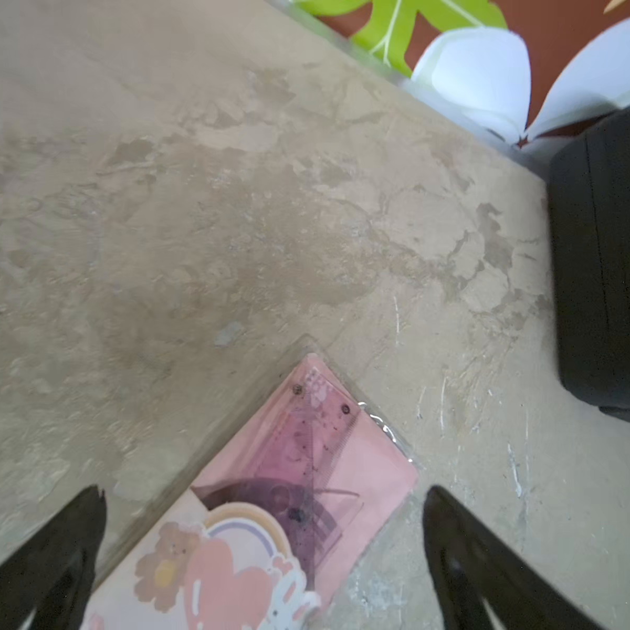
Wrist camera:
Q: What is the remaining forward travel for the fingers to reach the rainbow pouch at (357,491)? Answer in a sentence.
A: Along where the gripper points, the separation between its tips and the rainbow pouch at (357,491) is 52 millimeters.
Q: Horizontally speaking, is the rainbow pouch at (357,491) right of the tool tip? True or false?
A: True
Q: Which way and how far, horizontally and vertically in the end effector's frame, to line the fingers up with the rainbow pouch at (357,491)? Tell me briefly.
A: Go 43 millimeters to the right and 61 millimeters down.
